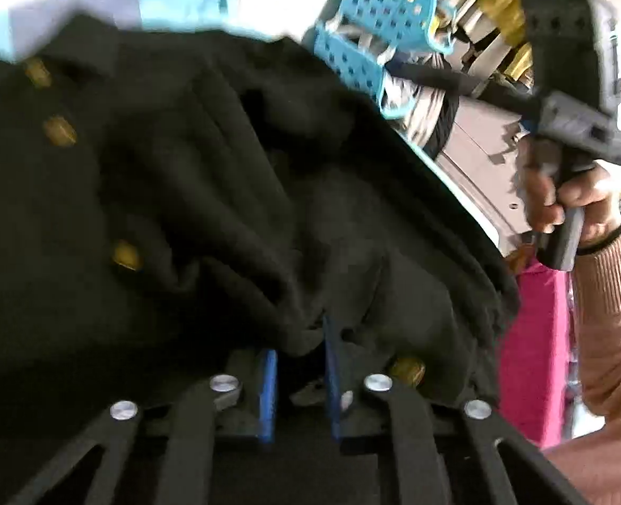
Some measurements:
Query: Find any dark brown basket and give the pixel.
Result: no dark brown basket in this image
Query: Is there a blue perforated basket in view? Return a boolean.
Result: true
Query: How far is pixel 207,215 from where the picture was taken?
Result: 13.1 cm
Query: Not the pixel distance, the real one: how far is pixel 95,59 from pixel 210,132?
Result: 11.3 cm
